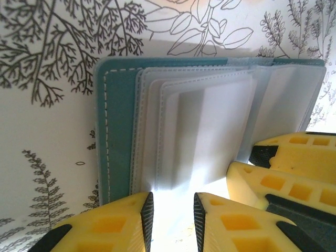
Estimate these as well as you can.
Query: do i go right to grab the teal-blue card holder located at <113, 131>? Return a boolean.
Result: false
